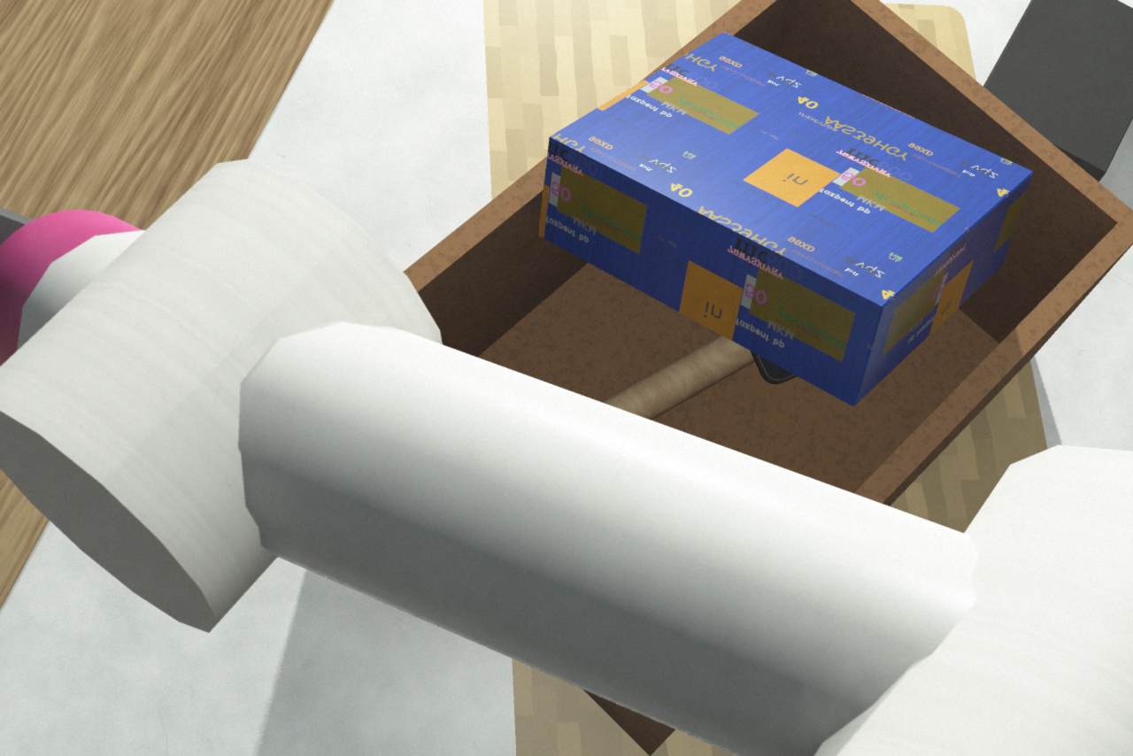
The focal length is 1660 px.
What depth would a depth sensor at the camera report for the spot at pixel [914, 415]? Its depth is about 42.0 in.
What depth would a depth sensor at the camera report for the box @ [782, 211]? Its depth is about 32.7 in.
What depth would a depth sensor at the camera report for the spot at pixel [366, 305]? Its depth is about 17.9 in.
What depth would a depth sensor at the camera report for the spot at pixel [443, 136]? Its depth is about 43.7 in.
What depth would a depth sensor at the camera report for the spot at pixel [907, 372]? Its depth is about 42.5 in.
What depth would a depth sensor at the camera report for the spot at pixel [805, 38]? Its depth is about 41.0 in.
